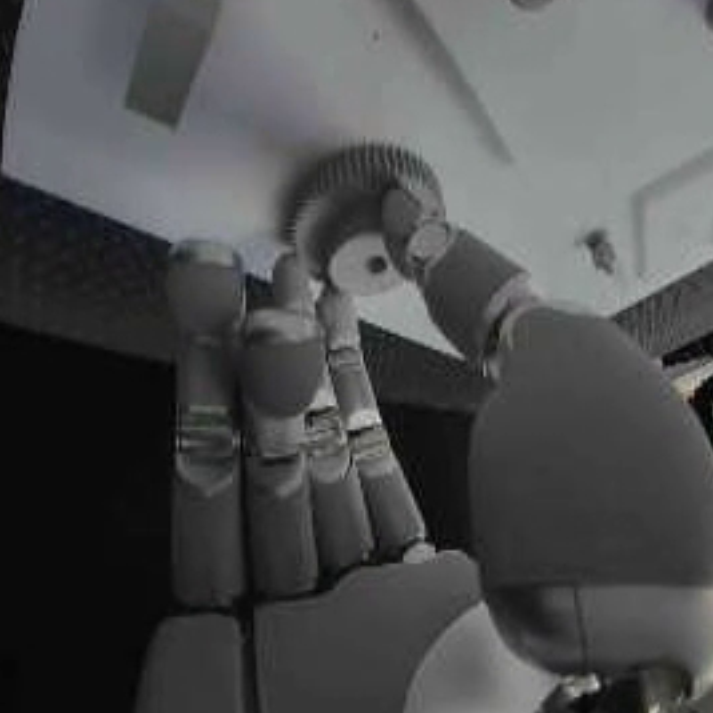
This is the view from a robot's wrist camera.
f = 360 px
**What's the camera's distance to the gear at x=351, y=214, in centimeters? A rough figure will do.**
12

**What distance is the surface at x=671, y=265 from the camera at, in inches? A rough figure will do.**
8

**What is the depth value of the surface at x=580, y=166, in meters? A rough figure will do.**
0.12

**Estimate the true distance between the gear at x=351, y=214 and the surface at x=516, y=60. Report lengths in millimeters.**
66

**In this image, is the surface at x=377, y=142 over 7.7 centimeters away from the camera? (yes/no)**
Yes

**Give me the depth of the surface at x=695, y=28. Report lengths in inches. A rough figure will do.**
2

